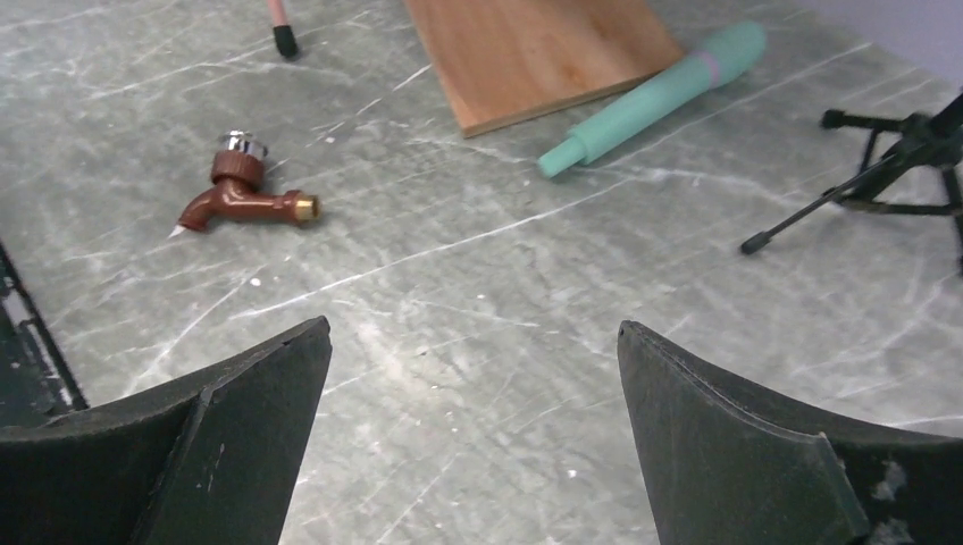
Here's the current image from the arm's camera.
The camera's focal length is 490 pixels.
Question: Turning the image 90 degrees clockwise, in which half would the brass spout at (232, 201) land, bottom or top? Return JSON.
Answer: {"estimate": "top"}

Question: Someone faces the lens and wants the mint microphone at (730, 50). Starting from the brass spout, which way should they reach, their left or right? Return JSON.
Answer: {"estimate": "left"}

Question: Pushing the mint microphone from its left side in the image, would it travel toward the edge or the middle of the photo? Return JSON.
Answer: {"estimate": "the edge"}

